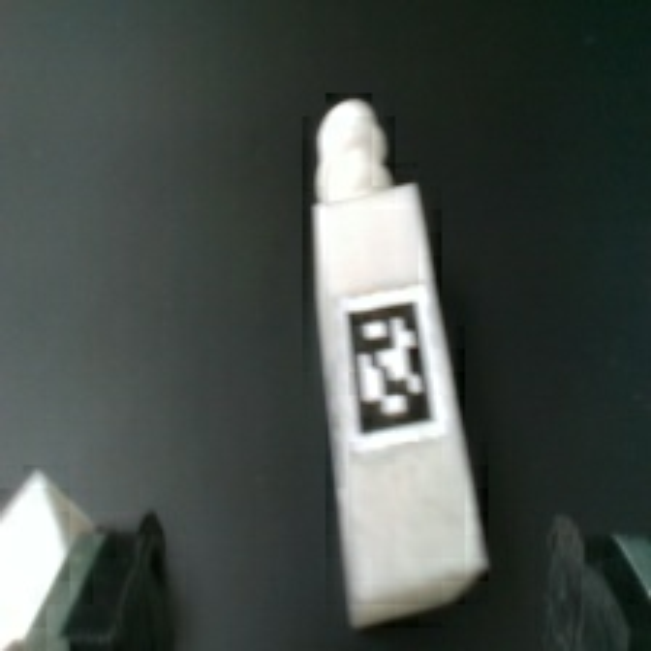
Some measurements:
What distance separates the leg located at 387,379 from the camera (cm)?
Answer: Roughly 12.5 cm from the viewpoint.
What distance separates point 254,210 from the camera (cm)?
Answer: Roughly 17.5 cm from the viewpoint.
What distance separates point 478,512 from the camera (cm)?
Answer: Roughly 14.5 cm from the viewpoint.
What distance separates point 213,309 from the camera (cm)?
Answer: Roughly 16.4 cm from the viewpoint.
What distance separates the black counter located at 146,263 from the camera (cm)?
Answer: Roughly 16.8 cm from the viewpoint.
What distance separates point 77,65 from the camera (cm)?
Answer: Roughly 19.3 cm from the viewpoint.
